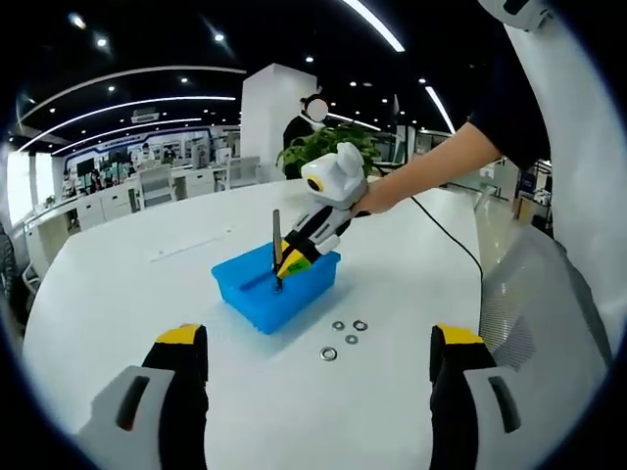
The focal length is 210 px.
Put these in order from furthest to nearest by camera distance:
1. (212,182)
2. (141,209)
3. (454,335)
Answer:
1. (212,182)
2. (141,209)
3. (454,335)

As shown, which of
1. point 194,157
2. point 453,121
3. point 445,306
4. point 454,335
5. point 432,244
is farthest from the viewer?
point 453,121

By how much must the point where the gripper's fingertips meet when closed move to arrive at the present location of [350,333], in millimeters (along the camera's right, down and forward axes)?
(37, 65, 124)

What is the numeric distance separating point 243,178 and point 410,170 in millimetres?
2660

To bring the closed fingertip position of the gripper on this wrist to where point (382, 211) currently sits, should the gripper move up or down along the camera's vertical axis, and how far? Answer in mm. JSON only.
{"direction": "up", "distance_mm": 97}

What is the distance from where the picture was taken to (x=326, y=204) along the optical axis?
0.300 metres

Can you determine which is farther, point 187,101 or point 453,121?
point 453,121

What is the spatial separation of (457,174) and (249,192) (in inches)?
38.14

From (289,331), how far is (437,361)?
0.201m

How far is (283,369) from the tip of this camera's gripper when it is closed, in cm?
11.8

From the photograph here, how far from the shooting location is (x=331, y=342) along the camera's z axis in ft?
0.742

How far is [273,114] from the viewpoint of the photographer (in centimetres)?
282.3

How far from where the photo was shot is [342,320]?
0.262m

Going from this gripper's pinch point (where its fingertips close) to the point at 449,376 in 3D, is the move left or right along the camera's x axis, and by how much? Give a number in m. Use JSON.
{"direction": "right", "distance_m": 0.049}

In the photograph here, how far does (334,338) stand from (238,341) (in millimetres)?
118

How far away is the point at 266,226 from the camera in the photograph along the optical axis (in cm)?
57.0

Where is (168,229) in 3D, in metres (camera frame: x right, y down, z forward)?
(-0.462, -0.020, 0.522)

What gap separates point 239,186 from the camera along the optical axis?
2.566 metres

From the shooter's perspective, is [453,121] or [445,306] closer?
[445,306]

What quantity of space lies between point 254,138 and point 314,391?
11.990 feet

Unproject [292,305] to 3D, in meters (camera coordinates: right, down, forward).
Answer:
(-0.032, 0.088, 0.253)

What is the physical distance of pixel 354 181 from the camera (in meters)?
0.261

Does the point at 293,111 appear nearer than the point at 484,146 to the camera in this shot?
No

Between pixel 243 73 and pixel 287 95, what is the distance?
1.316 meters

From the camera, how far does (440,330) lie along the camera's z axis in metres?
0.089

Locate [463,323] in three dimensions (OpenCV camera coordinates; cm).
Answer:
(22.1, 13.3, 23.5)

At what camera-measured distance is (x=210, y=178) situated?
2.382m
